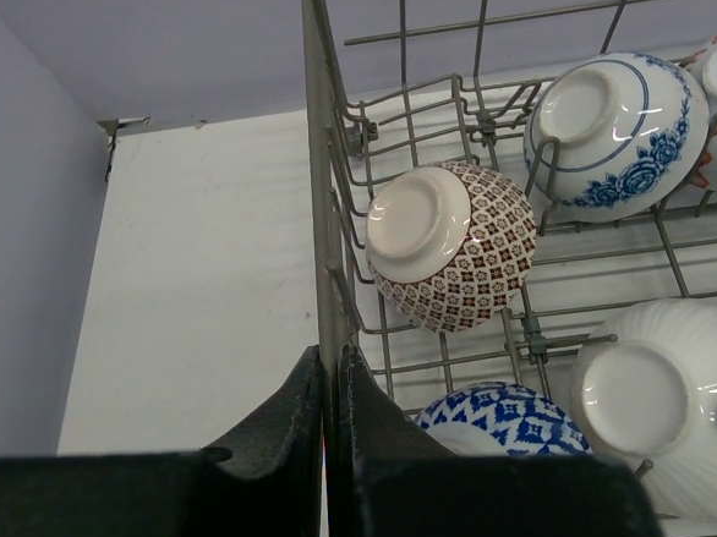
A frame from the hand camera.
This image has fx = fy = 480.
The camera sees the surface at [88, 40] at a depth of 42 centimetres.
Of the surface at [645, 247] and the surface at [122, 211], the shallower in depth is the surface at [645, 247].
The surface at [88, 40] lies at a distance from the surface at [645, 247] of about 49 centimetres.
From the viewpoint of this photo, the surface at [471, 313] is 26 centimetres away.
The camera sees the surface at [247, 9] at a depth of 40 centimetres.
